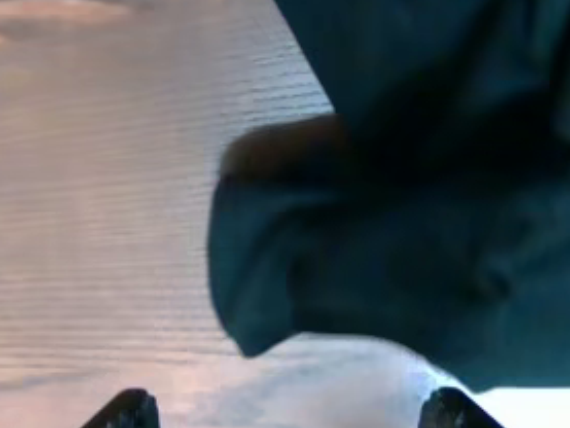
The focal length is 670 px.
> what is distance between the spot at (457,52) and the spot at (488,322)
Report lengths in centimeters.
roughly 9.6 cm
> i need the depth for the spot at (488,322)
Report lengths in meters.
Its depth is about 0.238 m.
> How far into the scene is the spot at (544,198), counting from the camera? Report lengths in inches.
I'd say 8.6 in.
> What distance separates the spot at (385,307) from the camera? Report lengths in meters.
Roughly 0.246 m from the viewpoint.
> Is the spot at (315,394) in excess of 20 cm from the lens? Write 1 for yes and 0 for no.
1
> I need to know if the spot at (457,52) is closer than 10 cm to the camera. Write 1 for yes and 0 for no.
0
